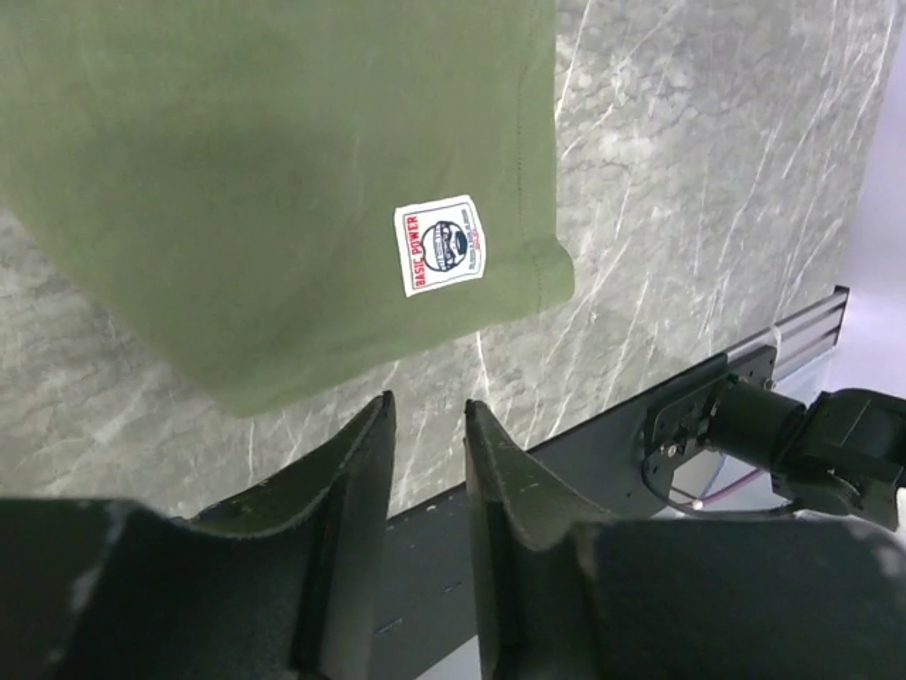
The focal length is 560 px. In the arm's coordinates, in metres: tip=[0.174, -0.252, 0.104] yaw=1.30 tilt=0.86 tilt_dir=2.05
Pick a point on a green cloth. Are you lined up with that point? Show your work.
Green cloth: at (213, 159)
Where the gripper would land if lowered vertically: (283, 327)
Error right in the picture ≈ -0.018 m
Error up in the picture ≈ 0.062 m
Picture right, in the arm's axes = (cos(yaw), sin(yaw)) = (cos(1.30), sin(1.30)) = (0.267, 0.964)
Picture up, in the arm's axes = (-sin(yaw), cos(yaw)) = (-0.964, 0.267)
Move = error right × picture right + error up × picture up = -0.018 × (0.267, 0.964) + 0.062 × (-0.964, 0.267) = (-0.065, -0.001) m
New position = tip + move = (0.174, -0.252) + (-0.065, -0.001) = (0.109, -0.253) m
Distance to move = √((-0.065)² + (-0.001)²) = 0.065 m
Lined up (within 0.02 m)? 0.065 ≥ 0.02, so no
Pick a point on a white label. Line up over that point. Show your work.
White label: at (439, 233)
Where the gripper would land if lowered vertically: (283, 327)
Error right in the picture ≈ 0.076 m
Error up in the picture ≈ 0.030 m
Picture right, in the arm's axes = (cos(yaw), sin(yaw)) = (cos(1.30), sin(1.30)) = (0.267, 0.964)
Picture up, in the arm's axes = (-sin(yaw), cos(yaw)) = (-0.964, 0.267)
Move = error right × picture right + error up × picture up = 0.076 × (0.267, 0.964) + 0.030 × (-0.964, 0.267) = (-0.009, 0.081) m
New position = tip + move = (0.174, -0.252) + (-0.009, 0.081) = (0.165, -0.171) m
Distance to move = √((-0.009)² + 0.081²) = 0.081 m
Lined up already (within 0.02 m)? 0.081 ≥ 0.02, so no
